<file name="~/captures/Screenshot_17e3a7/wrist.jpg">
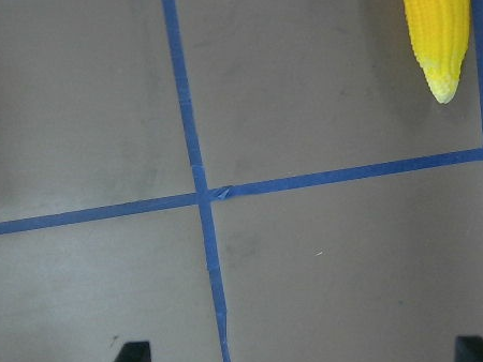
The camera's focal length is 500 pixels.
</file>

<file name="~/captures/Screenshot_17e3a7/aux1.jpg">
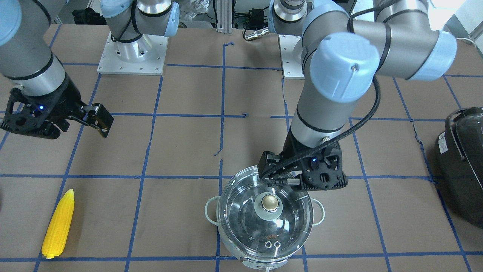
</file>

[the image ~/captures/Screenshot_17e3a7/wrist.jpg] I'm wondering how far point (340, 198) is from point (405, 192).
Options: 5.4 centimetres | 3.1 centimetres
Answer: 5.4 centimetres
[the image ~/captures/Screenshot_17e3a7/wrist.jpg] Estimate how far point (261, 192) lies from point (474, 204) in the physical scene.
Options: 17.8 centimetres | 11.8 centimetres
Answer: 17.8 centimetres
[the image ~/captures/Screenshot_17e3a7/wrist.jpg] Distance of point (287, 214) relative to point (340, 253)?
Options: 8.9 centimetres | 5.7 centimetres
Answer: 5.7 centimetres
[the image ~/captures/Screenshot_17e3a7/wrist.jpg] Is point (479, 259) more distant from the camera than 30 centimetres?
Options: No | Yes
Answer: Yes
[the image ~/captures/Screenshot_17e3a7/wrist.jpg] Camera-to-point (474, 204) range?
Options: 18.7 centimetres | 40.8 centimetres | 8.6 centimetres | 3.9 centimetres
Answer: 40.8 centimetres
